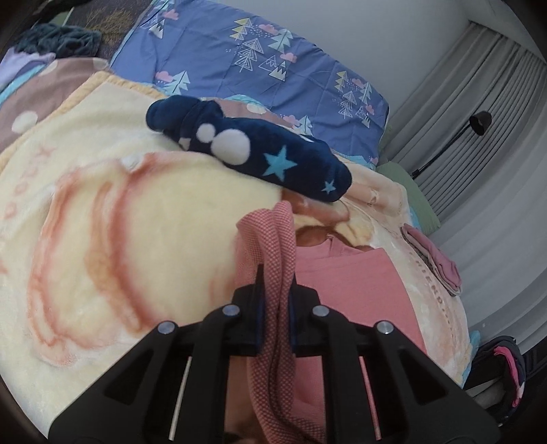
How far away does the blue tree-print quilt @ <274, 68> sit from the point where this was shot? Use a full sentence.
From the viewpoint of this photo, the blue tree-print quilt @ <274, 68> is 78.6 cm away.
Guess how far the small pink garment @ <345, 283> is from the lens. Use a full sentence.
The distance between the lens and the small pink garment @ <345, 283> is 27.6 cm.
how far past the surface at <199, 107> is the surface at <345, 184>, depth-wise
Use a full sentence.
With the surface at <199, 107> set to zero depth, the surface at <345, 184> sits at 7.4 cm.
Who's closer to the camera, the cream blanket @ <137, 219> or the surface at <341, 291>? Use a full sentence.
Out of the cream blanket @ <137, 219> and the surface at <341, 291>, closest to the camera is the cream blanket @ <137, 219>.
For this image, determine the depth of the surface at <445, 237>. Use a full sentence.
Along the camera's viewing axis, the surface at <445, 237> is 98.0 cm out.
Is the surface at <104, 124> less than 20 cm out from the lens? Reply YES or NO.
NO
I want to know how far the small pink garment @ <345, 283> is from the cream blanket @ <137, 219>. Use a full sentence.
Measured point to point, the small pink garment @ <345, 283> and the cream blanket @ <137, 219> are 27.4 cm apart.
